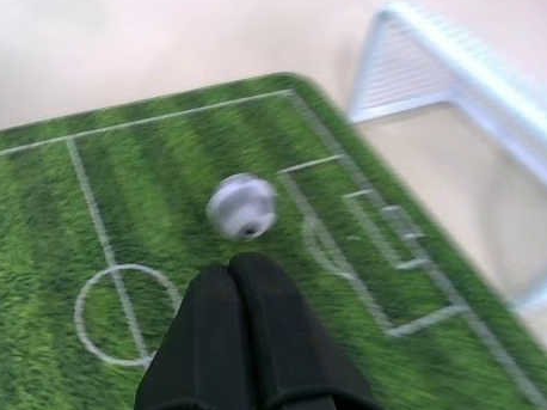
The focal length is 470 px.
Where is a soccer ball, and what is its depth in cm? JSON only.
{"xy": [241, 205], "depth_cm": 15.5}
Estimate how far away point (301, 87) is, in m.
0.220
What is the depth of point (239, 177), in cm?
16.3
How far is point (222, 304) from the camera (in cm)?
7.4
